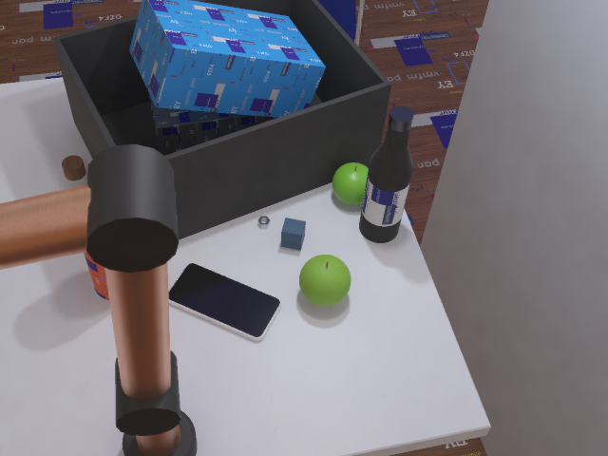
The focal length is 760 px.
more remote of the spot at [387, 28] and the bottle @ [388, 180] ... spot at [387, 28]
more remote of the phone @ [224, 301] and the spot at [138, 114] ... spot at [138, 114]
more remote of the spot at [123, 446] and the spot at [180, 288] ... spot at [180, 288]
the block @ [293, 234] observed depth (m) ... 1.078
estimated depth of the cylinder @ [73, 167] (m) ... 1.151
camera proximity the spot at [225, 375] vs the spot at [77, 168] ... spot at [225, 375]
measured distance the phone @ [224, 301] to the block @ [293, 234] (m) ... 0.137
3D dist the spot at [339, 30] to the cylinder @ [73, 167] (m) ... 0.454
